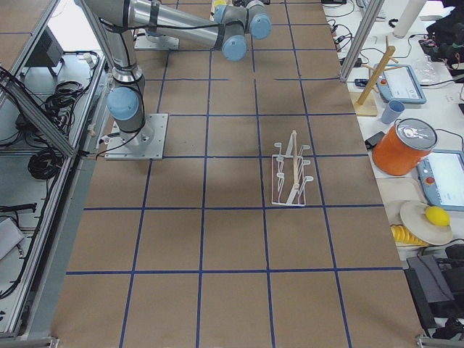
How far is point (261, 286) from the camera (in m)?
0.920
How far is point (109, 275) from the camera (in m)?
0.936
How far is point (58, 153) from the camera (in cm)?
193.9
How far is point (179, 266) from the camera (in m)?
0.954
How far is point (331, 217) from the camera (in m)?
1.036
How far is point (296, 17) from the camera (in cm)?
169.2
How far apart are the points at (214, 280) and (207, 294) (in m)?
0.049
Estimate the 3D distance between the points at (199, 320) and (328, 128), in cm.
96.0
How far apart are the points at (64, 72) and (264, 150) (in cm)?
221.3
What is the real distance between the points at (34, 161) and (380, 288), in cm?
221.2
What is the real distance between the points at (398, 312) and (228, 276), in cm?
56.9
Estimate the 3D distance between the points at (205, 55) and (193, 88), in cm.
25.6
